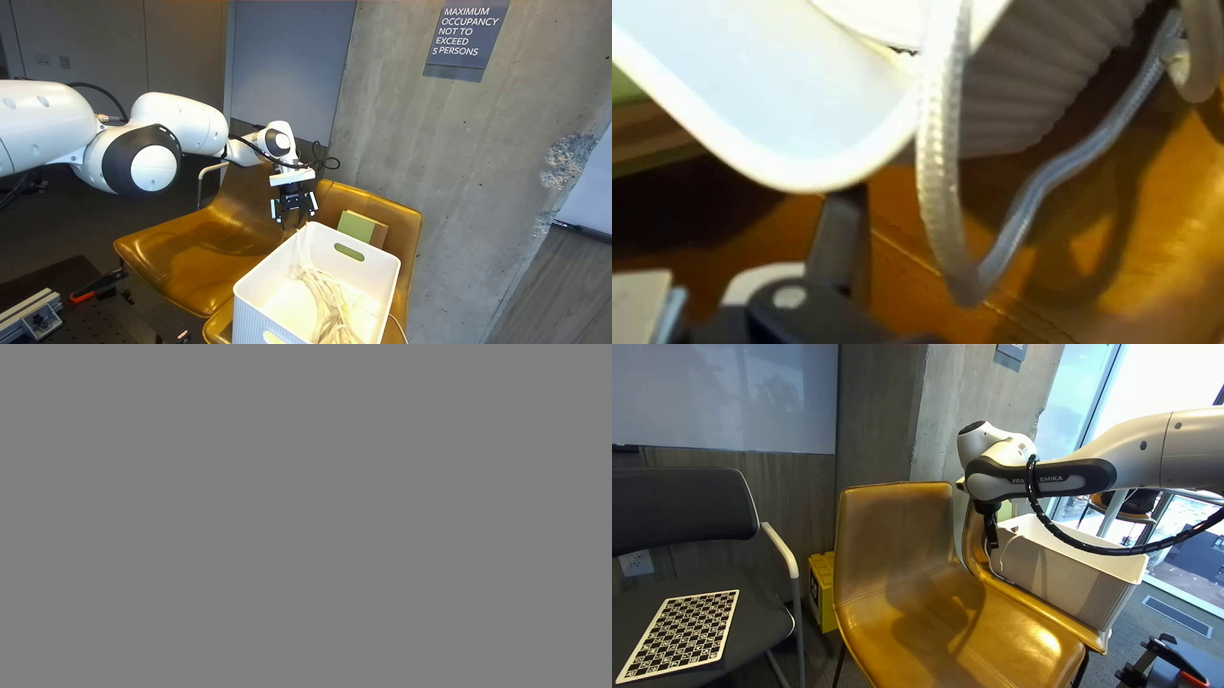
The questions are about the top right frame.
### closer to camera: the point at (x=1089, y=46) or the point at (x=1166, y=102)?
The point at (x=1089, y=46), I think.

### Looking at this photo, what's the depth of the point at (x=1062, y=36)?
Depth: 203mm.

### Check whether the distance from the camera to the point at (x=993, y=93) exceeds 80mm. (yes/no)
yes

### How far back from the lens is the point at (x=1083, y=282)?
Somewhere near 283mm.

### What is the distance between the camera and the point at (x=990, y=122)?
Estimated at 207mm.

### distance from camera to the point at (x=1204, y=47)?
It's roughly 165mm from the lens.

